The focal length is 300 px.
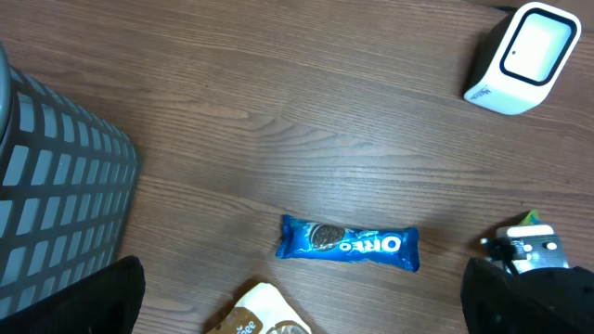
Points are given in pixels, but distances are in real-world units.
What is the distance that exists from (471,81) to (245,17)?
1.152 feet

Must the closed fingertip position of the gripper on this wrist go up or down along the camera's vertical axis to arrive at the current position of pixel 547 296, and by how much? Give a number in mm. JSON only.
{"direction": "down", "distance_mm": 55}

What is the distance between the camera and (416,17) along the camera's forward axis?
465mm

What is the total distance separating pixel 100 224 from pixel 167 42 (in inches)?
10.82

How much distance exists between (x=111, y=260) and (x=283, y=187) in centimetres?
24.1

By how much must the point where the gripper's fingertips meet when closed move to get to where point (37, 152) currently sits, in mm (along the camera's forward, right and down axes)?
(108, -177, -44)

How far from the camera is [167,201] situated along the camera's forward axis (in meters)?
0.426

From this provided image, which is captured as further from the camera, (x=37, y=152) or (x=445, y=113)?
(x=445, y=113)

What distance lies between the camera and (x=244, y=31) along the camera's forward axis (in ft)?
1.474

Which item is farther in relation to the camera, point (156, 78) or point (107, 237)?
point (156, 78)

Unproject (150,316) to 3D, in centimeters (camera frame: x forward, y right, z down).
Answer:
(41.5, -20.6, 20.7)

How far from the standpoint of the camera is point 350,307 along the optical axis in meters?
0.429

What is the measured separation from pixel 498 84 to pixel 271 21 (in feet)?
1.091

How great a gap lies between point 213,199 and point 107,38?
28.4cm

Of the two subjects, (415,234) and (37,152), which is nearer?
(37,152)

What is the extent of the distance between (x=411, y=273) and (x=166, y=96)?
43.9cm

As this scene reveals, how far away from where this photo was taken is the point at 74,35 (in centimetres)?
43.6

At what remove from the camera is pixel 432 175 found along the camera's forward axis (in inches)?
17.66

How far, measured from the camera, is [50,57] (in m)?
0.431

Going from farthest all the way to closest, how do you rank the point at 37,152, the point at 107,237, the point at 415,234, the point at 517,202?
the point at 517,202 > the point at 415,234 > the point at 107,237 > the point at 37,152

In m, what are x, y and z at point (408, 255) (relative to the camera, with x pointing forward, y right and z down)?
(0.403, 0.148, 0.118)

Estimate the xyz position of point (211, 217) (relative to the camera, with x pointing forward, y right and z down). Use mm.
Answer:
(428, -124, 71)

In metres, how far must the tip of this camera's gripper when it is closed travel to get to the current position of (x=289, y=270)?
0.352

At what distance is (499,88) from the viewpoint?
0.404 m

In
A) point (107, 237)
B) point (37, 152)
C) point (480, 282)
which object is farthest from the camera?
point (107, 237)

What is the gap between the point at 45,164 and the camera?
0.702 ft

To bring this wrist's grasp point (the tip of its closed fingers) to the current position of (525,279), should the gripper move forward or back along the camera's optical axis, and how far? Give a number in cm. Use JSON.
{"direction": "forward", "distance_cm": 13.1}
